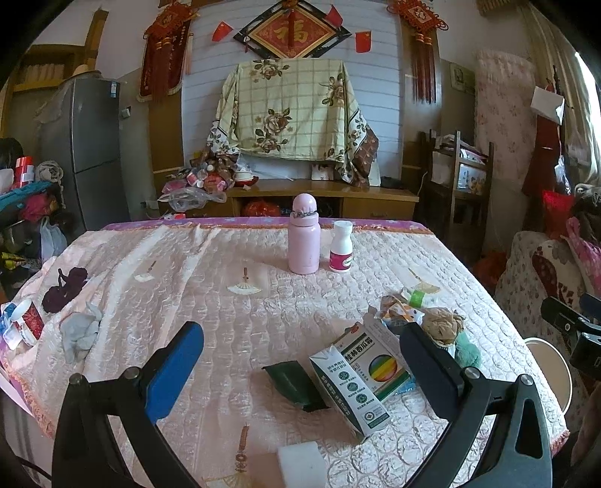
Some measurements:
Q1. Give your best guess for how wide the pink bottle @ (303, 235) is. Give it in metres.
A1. 0.065 m

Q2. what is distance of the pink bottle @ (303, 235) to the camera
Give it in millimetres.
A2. 445 mm

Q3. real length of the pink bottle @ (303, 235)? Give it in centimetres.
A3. 16.8 cm

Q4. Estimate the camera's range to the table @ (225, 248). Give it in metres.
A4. 0.591 m

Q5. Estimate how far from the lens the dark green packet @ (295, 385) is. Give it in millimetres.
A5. 237 mm

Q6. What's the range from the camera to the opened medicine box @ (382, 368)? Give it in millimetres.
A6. 226 mm

